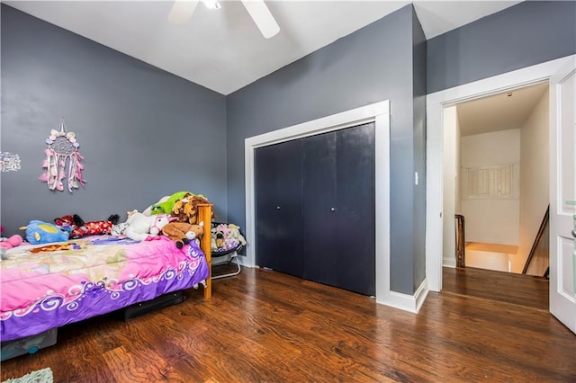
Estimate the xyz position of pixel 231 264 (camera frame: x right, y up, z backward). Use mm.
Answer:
(-834, -1087, -3391)

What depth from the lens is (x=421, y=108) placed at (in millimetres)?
2211

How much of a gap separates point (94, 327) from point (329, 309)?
181cm

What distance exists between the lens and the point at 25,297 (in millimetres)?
1270

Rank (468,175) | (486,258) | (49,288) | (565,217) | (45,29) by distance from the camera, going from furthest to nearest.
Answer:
(468,175) > (486,258) > (45,29) > (565,217) > (49,288)

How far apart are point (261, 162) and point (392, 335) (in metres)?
2.38

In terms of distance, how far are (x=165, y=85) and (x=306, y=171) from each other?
2.13 metres

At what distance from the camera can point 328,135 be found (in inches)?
97.6

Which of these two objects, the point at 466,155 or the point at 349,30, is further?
the point at 466,155

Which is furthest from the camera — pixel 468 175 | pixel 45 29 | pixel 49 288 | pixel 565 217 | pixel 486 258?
pixel 468 175

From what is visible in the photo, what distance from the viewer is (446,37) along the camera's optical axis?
7.46ft

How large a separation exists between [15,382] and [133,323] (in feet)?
2.12

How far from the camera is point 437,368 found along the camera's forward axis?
126 centimetres

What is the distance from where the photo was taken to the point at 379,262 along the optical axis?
2.07 meters

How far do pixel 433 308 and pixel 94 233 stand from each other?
325 centimetres

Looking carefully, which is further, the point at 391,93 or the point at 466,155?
the point at 466,155

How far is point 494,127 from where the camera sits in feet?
16.7

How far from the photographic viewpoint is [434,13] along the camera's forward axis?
2.03 meters

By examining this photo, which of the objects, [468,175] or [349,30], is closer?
[349,30]

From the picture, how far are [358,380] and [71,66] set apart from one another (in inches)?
137

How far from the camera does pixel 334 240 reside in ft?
7.93

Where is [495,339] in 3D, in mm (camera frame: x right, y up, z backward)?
(1374, -981, -1516)

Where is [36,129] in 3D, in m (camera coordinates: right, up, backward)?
(-2.27, 0.56, -2.06)
